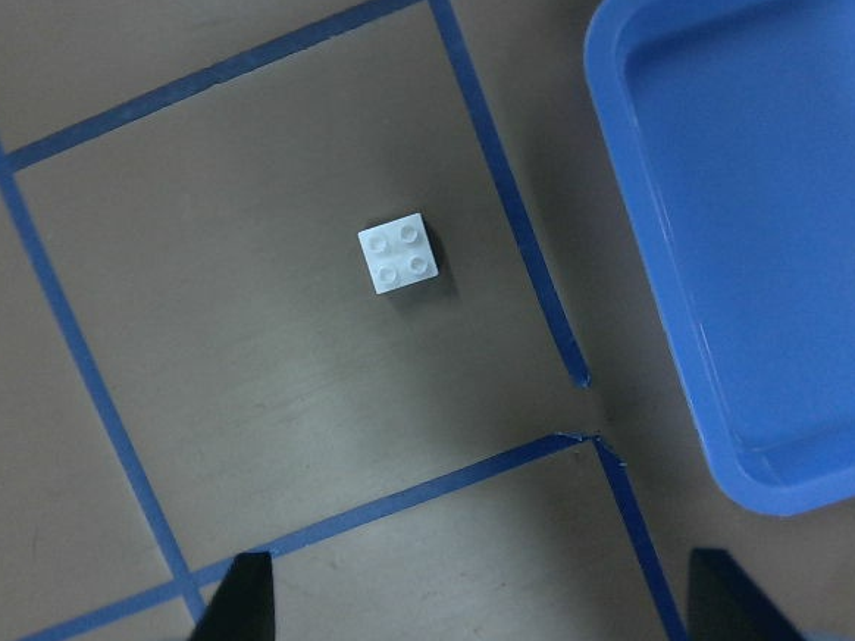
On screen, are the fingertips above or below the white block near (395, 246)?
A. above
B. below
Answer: B
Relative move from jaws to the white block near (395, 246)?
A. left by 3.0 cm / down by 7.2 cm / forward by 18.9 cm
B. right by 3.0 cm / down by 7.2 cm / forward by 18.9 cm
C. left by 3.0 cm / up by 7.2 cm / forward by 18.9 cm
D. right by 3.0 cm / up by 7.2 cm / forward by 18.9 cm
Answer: C
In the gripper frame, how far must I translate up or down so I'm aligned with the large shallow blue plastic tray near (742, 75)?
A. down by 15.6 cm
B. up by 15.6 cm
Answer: B
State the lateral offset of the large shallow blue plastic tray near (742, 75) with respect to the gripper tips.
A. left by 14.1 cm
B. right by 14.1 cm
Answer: B
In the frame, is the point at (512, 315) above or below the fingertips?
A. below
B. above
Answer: B
